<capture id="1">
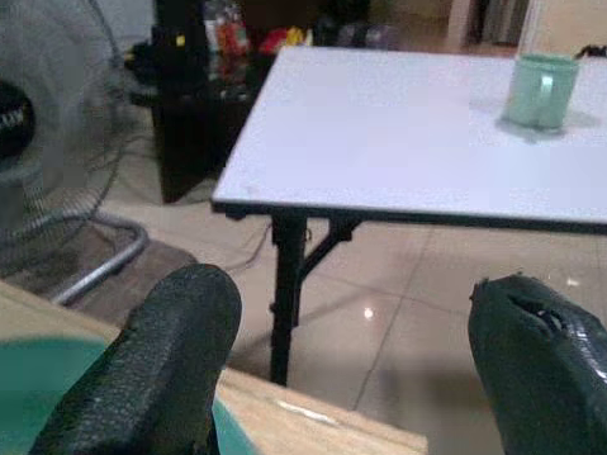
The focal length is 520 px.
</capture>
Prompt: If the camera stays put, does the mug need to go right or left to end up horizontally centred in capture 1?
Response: Left.

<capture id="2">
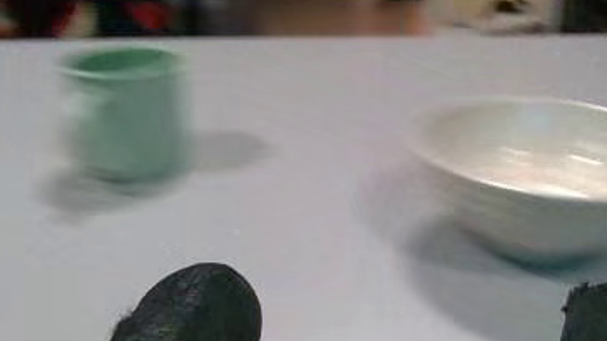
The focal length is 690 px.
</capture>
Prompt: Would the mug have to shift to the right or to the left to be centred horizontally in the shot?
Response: Right.

